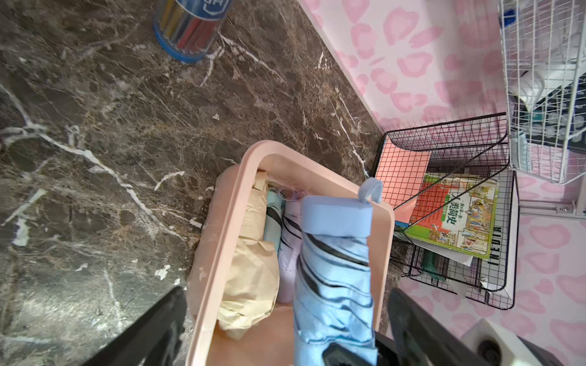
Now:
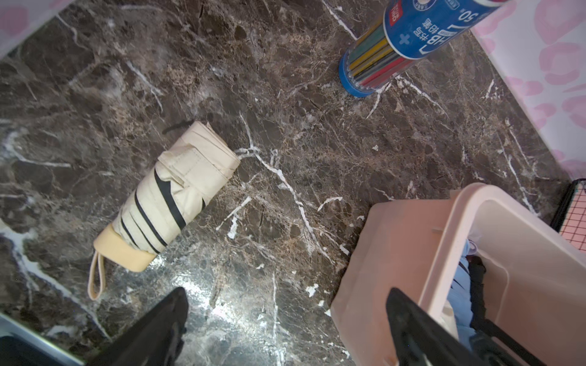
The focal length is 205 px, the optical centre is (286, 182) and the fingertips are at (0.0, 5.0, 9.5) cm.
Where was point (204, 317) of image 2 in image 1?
out of view
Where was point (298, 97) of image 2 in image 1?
[99, 59]
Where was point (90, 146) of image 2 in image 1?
out of view
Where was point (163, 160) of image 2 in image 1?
out of view
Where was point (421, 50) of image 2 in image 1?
[205, 10]
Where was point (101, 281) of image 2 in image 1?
out of view
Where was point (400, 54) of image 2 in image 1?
[189, 12]
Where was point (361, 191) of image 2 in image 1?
[206, 162]
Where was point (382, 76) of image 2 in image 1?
[194, 37]
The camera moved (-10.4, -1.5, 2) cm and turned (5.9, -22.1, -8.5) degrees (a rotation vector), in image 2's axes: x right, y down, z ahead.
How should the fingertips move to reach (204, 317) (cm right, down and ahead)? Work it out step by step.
Same point in image 1: out of view, so can't triangulate
Estimated depth ≈ 24.7 cm
Right of the camera ≈ -9.9 cm
Down from the camera ≈ 15.3 cm
Offset = (right, down, depth) - fingertips = (-9.9, 15.3, 24.7) - (0.0, 5.0, 9.5) = (-9.9, 10.3, 15.2) cm
Would closing now pinch that exact spot? no
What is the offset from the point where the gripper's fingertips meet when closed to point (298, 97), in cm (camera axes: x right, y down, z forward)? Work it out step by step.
Same point in image 1: (99, 59)
Lens distortion: small
With the camera's turn undone = (99, 59) rotated by (-5.9, 22.1, 8.5) degrees = (228, 92)
Disparity in x = 228 - 298 = -70 px
Pixels from centre = 228 - 286 = -58 px
Depth = (focal length · move right - pixels from centre · move ahead) / disparity = (205 · (-10.4) - (-58) · 2) / (-70) = (-2132 - (-116)) / (-70) = -2016 / (-70) = 28.8 cm
Right of the camera ≈ 1.7 cm
Down from the camera ≈ -11.1 cm
Offset = (right, down, depth) - fingertips = (1.7, -11.1, 28.8) - (0.0, 5.0, 9.5) = (1.7, -16.1, 19.3) cm
Would closing now pinch that exact spot? no
